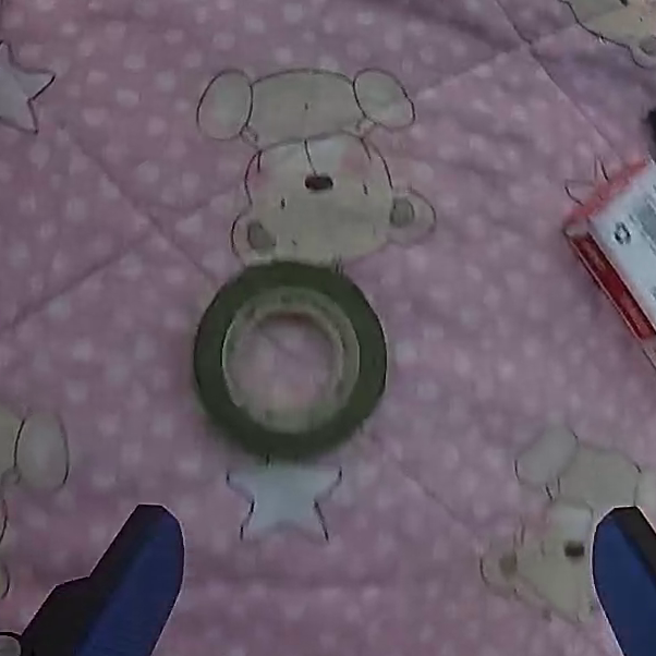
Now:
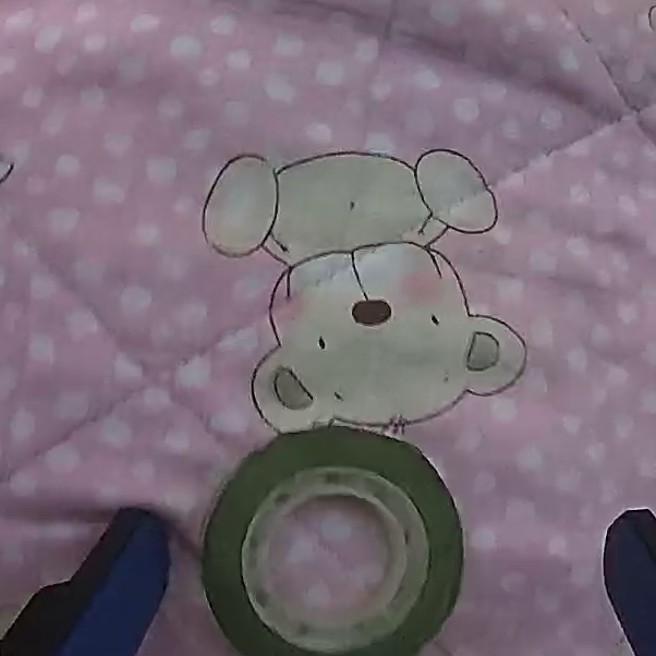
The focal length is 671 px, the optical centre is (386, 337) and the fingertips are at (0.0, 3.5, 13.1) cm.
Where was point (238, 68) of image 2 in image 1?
[224, 8]
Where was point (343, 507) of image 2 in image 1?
[297, 322]
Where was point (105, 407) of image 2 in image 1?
[122, 250]
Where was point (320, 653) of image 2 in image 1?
[281, 433]
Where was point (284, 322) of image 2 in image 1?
[255, 188]
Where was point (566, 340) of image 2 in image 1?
[467, 209]
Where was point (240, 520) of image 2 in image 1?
[219, 330]
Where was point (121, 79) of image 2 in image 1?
[137, 15]
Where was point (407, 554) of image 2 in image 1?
[345, 360]
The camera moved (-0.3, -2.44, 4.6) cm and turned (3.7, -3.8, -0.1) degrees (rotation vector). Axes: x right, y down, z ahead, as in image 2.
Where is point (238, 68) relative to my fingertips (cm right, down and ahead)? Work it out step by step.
In image 1: (224, 8)
Lens distortion: too large to triangulate
Depth by eye ≈ 12.6 cm
Right of the camera ≈ -3.0 cm
Down from the camera ≈ -5.5 cm
From the fingertips = (right, down, depth) - fingertips = (-3.0, -5.5, 12.6) - (0.0, 3.5, 13.1) = (-3.0, -9.0, -0.5) cm
Is that point where the fingertips would close? no
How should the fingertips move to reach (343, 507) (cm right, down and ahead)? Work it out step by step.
In image 1: (297, 322)
Lens distortion: small
Corrected for the turn = (297, 322) rotated by (-3.7, 3.8, 0.1) degrees = (342, 365)
Disparity in y = 365 - 507 = -142 px
Pixels from centre = 365 - 337 = 28 px
Depth = (focal length · move down - pixels from centre · move ahead) / disparity = (671 · (-2.44) - 28 · 4.6) / (-142) = (-1637.24 - 128.8) / (-142) = -1766.04 / (-142) = 12.4 cm
Right of the camera = (x - centre x) · depth / focal length = (343 - 386) · 12.4 / 671 = -0.8 cm
Down from the camera = (y - centre y) · depth / focal length = (507 - 337) · 12.4 / 671 = 3.1 cm
From the fingertips = (right, down, depth) - fingertips = (-0.8, 3.1, 12.4) - (0.0, 3.5, 13.1) = (-0.8, -0.4, -0.7) cm
Is that point where the fingertips would close? yes
